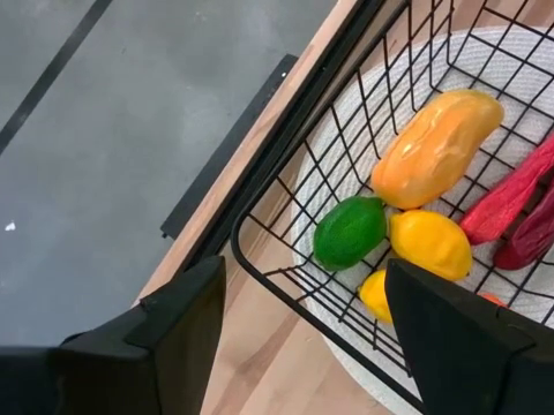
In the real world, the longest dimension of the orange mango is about 114 millimeters.
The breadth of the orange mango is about 59 millimeters.
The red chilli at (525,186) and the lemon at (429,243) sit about 95 millimeters from each other.
